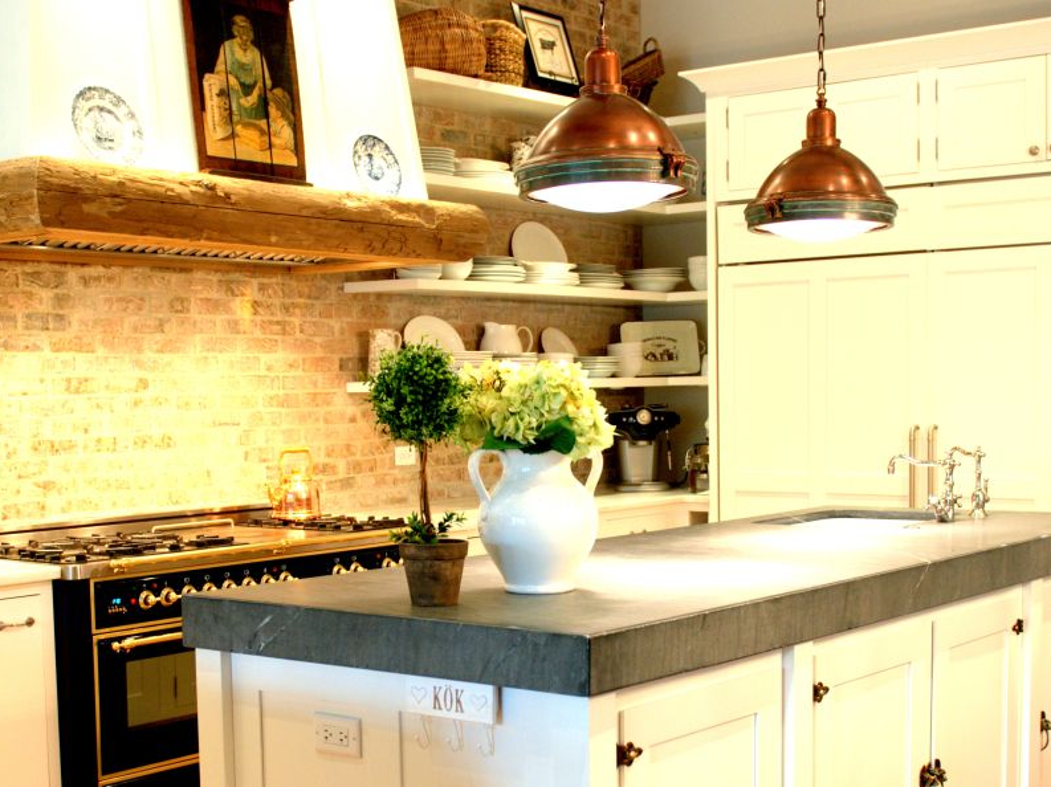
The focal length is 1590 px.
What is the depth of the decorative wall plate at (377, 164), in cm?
526.6
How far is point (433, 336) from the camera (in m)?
6.246
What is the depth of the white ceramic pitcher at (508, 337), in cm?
645.3
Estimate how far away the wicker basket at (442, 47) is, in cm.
598.0
